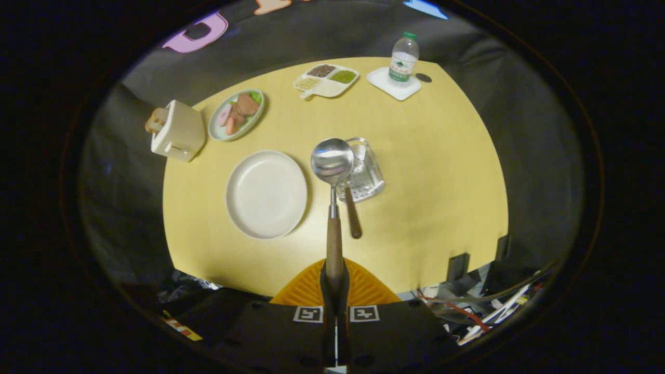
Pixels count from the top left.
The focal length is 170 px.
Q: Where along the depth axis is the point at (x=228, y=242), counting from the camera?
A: Approximately 35.8 centimetres.
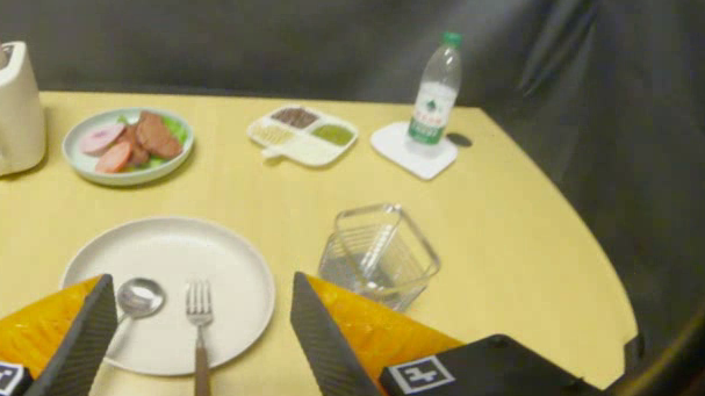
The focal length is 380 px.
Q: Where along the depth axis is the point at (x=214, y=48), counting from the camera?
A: Approximately 69.7 centimetres.
